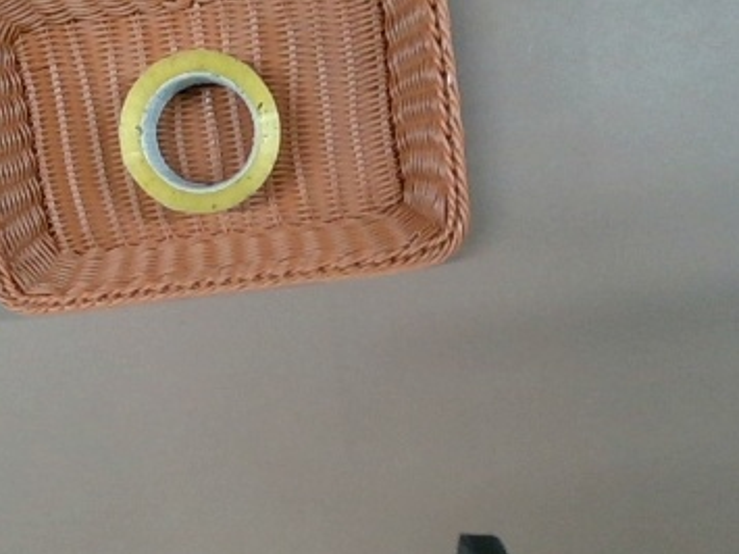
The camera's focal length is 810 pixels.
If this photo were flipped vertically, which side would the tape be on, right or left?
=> left
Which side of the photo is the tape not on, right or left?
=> right
